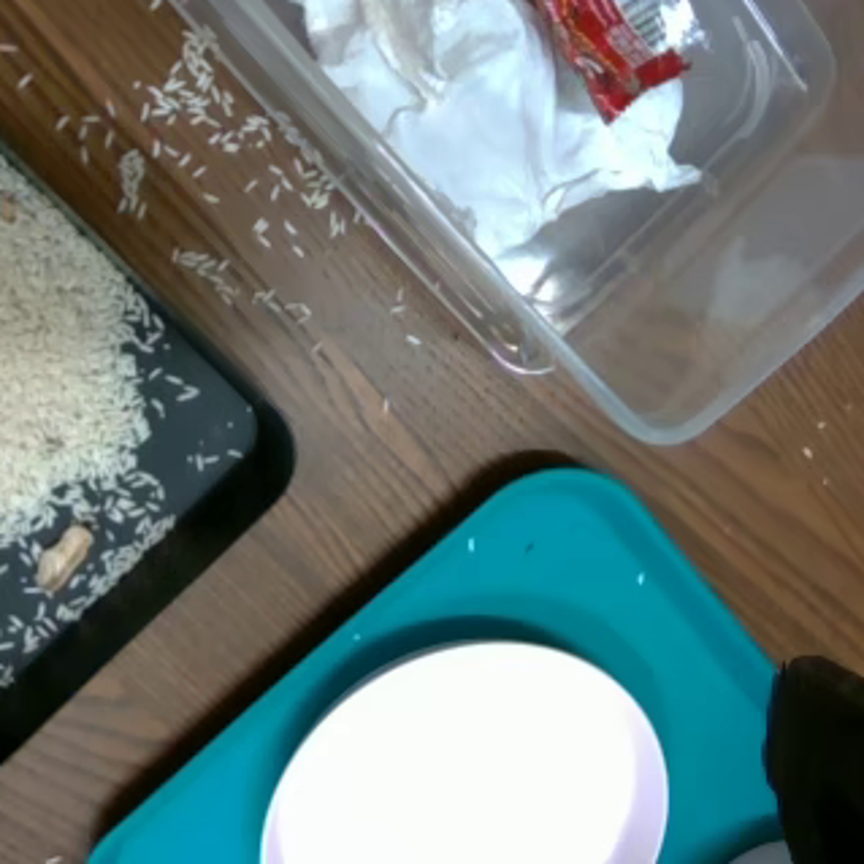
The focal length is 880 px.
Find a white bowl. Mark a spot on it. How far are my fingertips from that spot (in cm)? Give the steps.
Where the fingertips would meet: pixel (346, 691), depth: about 9.5 cm
White bowl: pixel (478, 759), depth: about 39.6 cm
Ahead = object depth - fingertip depth = 39.6 - 9.5 = 30.1 cm
Right of the fingertips: about 5.6 cm
Down from the fingertips: about 13.8 cm
Total distance = sqrt(ahead^2 + right^2 + down^2) = sqrt(30.1^2 + 5.6^2 + 13.8^2) = 33.6 cm
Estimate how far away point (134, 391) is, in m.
0.335
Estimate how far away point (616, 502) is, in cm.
37.6
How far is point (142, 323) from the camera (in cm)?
33.1
